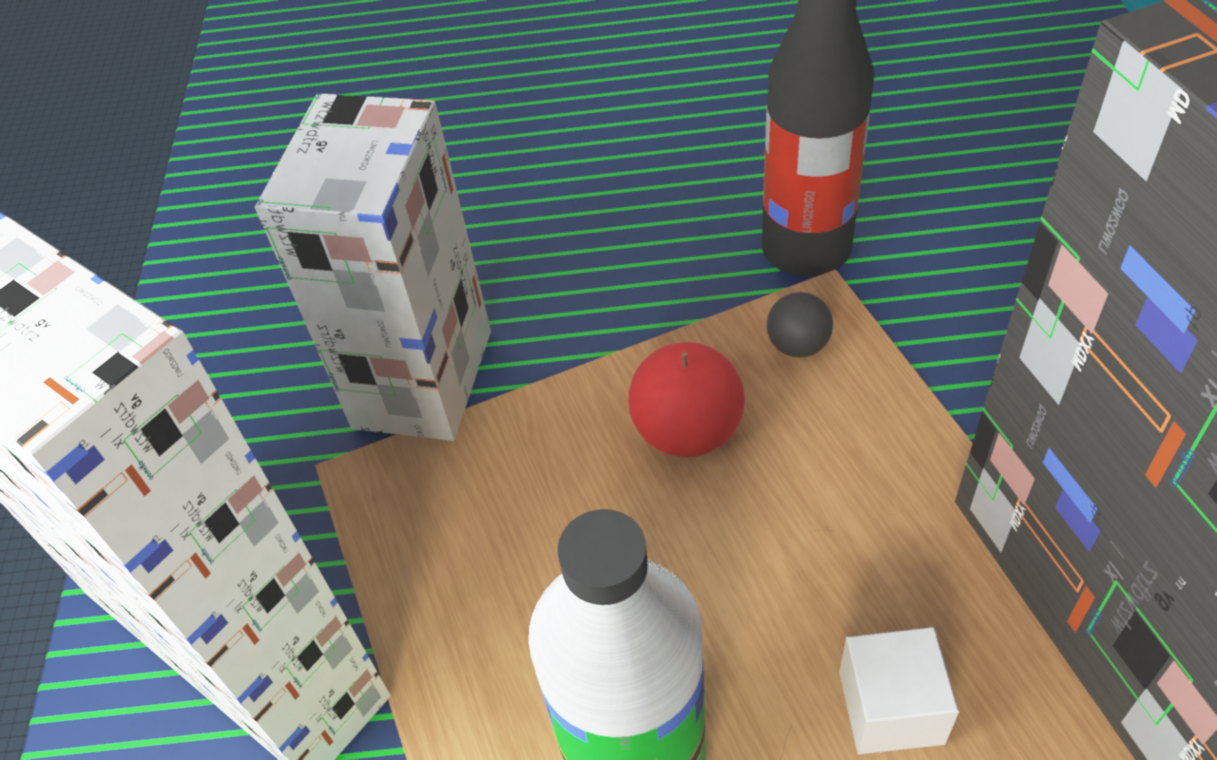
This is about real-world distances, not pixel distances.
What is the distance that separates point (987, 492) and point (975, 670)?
8.9 centimetres

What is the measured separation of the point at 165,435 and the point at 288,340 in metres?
0.379

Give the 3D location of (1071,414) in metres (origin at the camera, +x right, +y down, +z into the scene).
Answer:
(0.197, 0.015, 0.480)

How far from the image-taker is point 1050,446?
50.5 centimetres

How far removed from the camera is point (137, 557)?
38.1 centimetres

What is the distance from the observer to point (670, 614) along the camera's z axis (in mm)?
408

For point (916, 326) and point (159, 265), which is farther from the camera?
point (159, 265)

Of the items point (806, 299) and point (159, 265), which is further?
point (159, 265)

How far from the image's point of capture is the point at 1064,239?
443mm

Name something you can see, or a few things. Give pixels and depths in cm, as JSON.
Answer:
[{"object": "ball", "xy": [800, 324], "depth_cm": 66.3}, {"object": "bottle", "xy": [619, 648], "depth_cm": 39.6}]

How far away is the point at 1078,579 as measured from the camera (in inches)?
20.49

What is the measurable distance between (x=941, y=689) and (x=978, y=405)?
0.677 ft

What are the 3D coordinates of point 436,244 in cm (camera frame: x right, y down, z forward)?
(-9.2, -7.3, 60.7)

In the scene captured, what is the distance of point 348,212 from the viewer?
20.98 inches

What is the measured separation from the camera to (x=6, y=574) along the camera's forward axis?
1.626 metres

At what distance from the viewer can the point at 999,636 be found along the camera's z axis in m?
0.571

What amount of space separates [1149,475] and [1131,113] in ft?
0.476

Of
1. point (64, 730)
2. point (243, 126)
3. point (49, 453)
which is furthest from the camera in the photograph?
point (243, 126)
